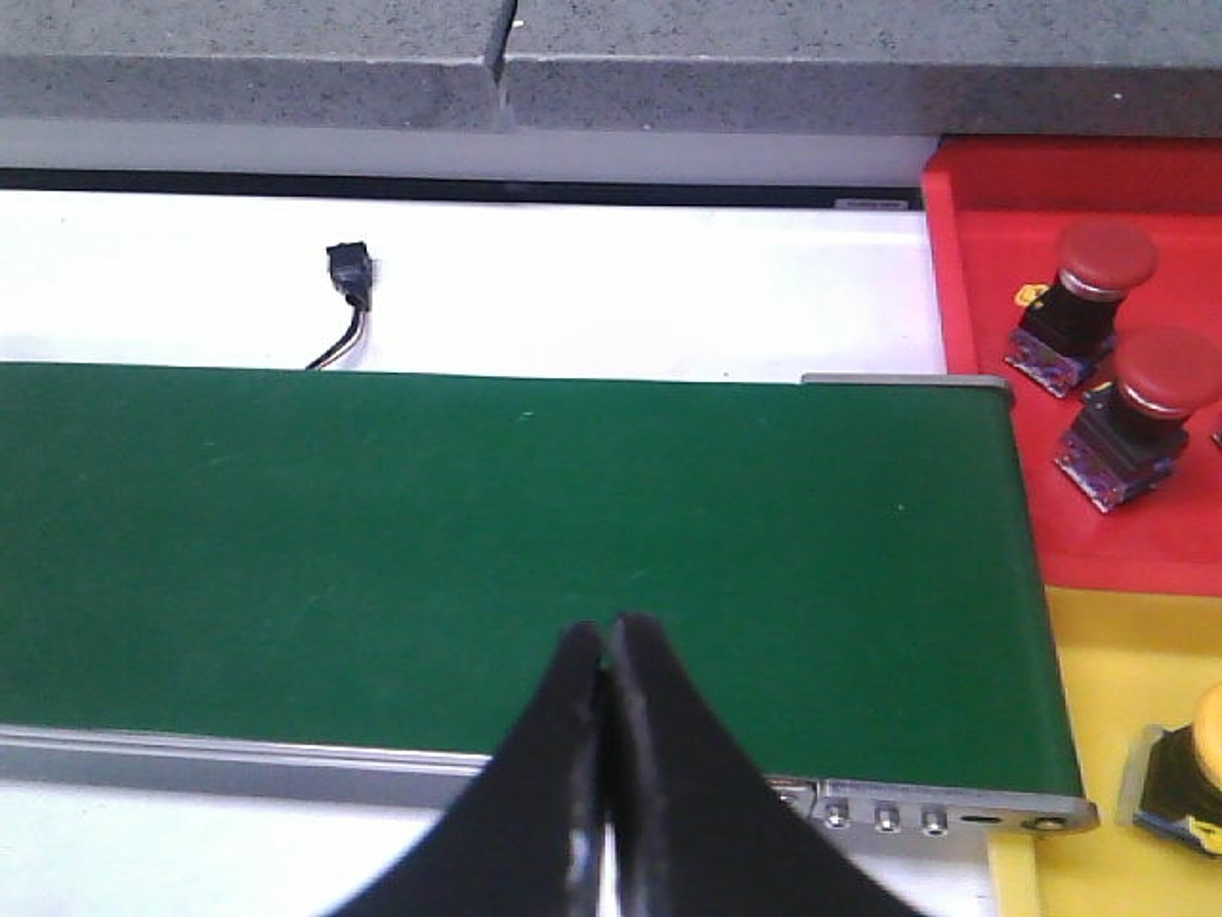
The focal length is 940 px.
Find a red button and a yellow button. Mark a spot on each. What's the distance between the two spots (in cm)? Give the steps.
Red button: pixel (1104, 253), depth ~ 37.6 cm
Yellow button: pixel (1207, 725), depth ~ 27.4 cm
Gap across the image ~ 15.8 cm
Depth gap = 37.6 - 27.4 = 10.2 cm
Straight-line distance = sqrt(gap across the image**2 + depth gap**2) = sqrt(15.8**2 + 10.2**2) = 18.8 cm
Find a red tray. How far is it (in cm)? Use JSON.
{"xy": [1003, 195], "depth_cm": 48.9}
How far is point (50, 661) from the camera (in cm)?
31.7
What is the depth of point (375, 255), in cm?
51.4
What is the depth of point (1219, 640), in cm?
35.3
